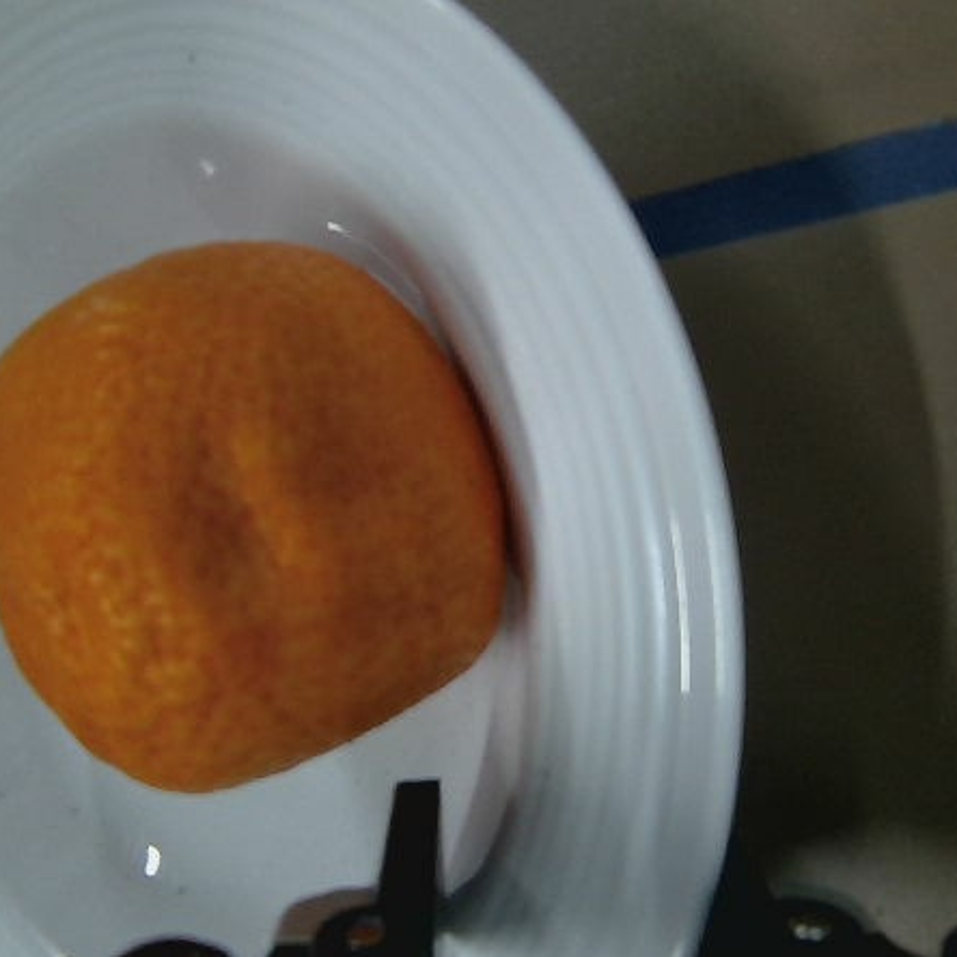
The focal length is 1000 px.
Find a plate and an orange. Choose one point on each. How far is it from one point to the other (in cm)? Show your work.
Plate: pixel (115, 113), depth ~ 17.2 cm
Orange: pixel (236, 486), depth ~ 12.1 cm
Gap in the image plane ~ 7.2 cm
Depth gap = 17.2 - 12.1 = 5.1 cm
Distance = sqrt(gap in the image plane**2 + depth gap**2) = sqrt(7.2**2 + 5.1**2) = 8.8 cm
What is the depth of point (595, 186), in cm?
12.2
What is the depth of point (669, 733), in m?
0.121
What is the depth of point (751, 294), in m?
0.144
